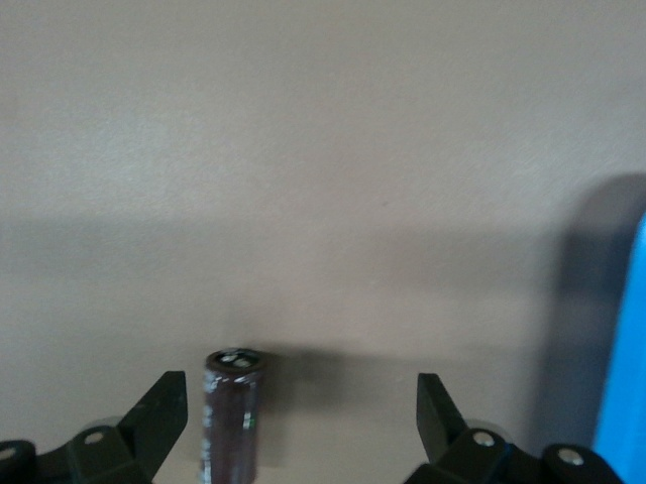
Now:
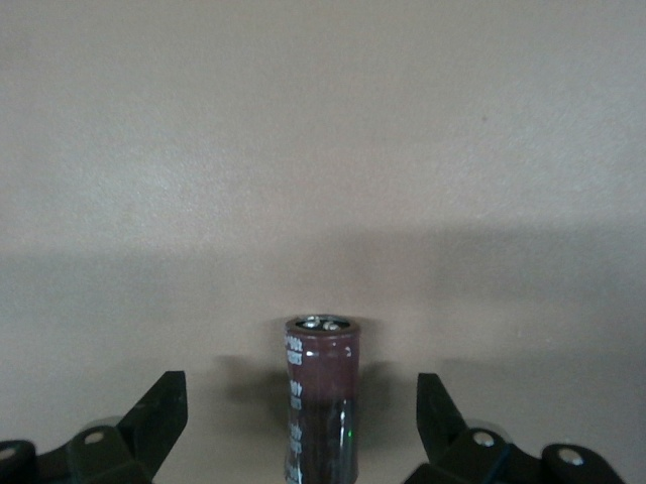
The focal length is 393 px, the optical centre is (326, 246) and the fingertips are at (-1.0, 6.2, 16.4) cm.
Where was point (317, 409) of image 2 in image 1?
[223, 429]
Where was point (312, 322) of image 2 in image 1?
[229, 356]
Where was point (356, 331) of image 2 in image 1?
[263, 368]
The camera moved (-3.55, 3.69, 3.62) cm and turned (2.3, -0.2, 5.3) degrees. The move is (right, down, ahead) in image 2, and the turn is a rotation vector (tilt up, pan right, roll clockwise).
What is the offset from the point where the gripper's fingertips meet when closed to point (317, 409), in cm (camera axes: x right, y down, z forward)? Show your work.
In image 1: (223, 429)
Lens distortion: small
With the camera's turn undone = (223, 429) rotated by (-2.3, 0.2, -5.3) degrees = (241, 457)
Parallax in x = 241 - 317 = -76 px
Pixels from centre = 241 - 326 = -85 px
Depth = (focal length * move right - pixels from centre * move ahead) / parallax = (393 * (-3.55) - (-85) * 3.62) / (-76) = (-1395.15 - (-307.7)) / (-76) = -1087.45 / (-76) = 14.3 cm
Right of the camera = (x - centre x) * depth / focal length = (317 - 326) * 14.3 / 393 = -0.3 cm
Down from the camera = (y - centre y) * depth / focal length = (409 - 246) * 14.3 / 393 = 5.9 cm
Offset = (right, down, depth) - fingertips = (-0.3, 5.9, 14.3) - (-1.0, 6.2, 16.4) = (0.7, -0.3, -2.1) cm
Between the fingers? yes
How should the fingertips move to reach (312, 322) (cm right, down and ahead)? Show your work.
In image 1: (229, 356)
Lens distortion: small
With the camera's turn undone = (229, 356) rotated by (-2.3, 0.2, -5.3) degrees = (241, 382)
Parallax in x = 241 - 312 = -71 px
Pixels from centre = 241 - 326 = -85 px
Depth = (focal length * move right - pixels from centre * move ahead) / parallax = (393 * (-3.55) - (-85) * 3.62) / (-71) = (-1395.15 - (-307.7)) / (-71) = -1087.45 / (-71) = 15.3 cm
Right of the camera = (x - centre x) * depth / focal length = (312 - 326) * 15.3 / 393 = -0.5 cm
Down from the camera = (y - centre y) * depth / focal length = (322 - 246) * 15.3 / 393 = 3.0 cm
Offset = (right, down, depth) - fingertips = (-0.5, 3.0, 15.3) - (-1.0, 6.2, 16.4) = (0.5, -3.2, -1.1) cm
Between the fingers? no
